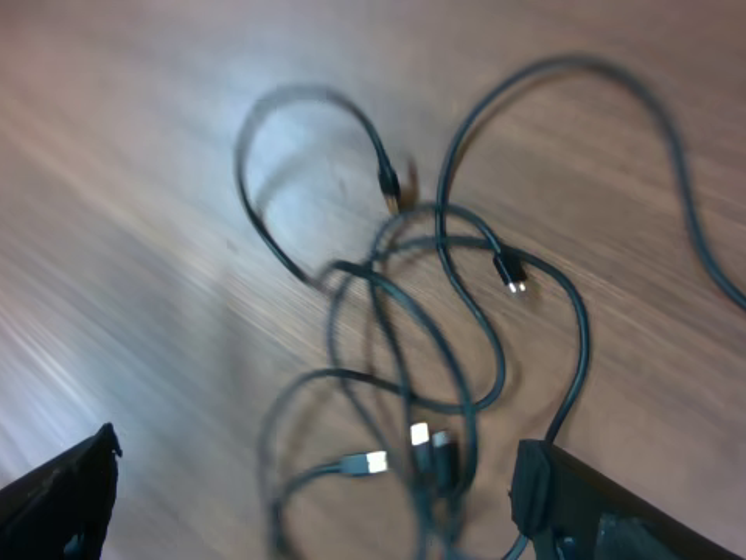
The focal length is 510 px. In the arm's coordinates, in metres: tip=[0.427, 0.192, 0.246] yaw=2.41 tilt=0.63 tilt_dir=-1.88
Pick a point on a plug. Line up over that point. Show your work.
Plug: pixel (510, 271)
Where the gripper would land: (433, 384)
Offset right in the image ~ 0.051 m
Offset up in the image ~ 0.073 m
Image right, in the arm's axes = (cos(yaw), sin(yaw)) = (cos(2.41), sin(2.41)) = (-0.744, 0.668)
Image up, in the arm's axes = (-sin(yaw), cos(yaw)) = (-0.668, -0.744)
Move = offset right * image right + offset up * image up = 0.051 * (-0.744, 0.668) + 0.073 * (-0.668, -0.744) = (-0.087, -0.020) m
Goal = tip + move = (0.427, 0.192) + (-0.087, -0.020) = (0.340, 0.172) m
Distance to move = sqrt((-0.087)**2 + (-0.020)**2) = 0.089 m
Already lined up (within 0.02 m)? 0.089 >= 0.02, so no
